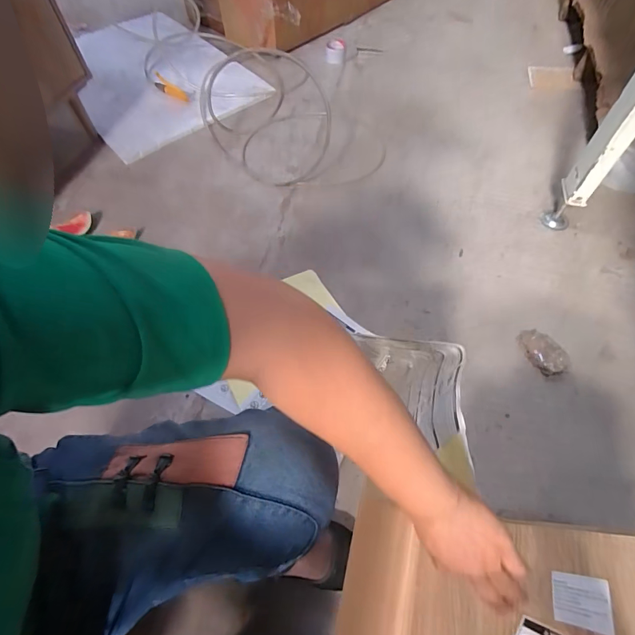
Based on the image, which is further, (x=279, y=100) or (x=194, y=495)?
(x=279, y=100)

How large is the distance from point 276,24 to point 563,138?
47.47 inches

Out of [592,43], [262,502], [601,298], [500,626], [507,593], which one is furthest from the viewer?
[592,43]

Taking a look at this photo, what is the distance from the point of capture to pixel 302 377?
0.741 feet

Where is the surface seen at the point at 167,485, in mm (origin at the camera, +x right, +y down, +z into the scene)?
(-122, 136, 301)

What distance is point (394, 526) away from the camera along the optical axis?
1.937 ft

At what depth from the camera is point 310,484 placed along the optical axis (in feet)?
0.964

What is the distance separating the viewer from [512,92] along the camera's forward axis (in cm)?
137.7

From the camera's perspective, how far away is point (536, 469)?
68.7 centimetres

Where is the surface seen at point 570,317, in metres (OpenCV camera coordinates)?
(0.590, 0.000, 0.862)

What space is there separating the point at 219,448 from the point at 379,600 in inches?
16.27

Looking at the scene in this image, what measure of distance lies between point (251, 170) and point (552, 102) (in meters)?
1.147

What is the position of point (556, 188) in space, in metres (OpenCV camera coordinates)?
(0.711, -0.384, 1.093)

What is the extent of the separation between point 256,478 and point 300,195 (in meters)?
0.966

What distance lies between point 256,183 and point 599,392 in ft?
3.375

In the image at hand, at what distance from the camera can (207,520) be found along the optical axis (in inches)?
11.45

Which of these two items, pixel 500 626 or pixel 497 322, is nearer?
pixel 500 626

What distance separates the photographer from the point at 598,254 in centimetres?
95.8

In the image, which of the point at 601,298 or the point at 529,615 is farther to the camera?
the point at 601,298

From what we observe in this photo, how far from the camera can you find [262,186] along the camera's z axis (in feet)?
3.695

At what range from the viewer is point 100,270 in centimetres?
17.4

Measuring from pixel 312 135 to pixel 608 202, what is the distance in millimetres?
942

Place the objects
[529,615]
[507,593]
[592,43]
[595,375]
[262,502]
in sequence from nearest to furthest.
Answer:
[262,502] < [507,593] < [529,615] < [595,375] < [592,43]
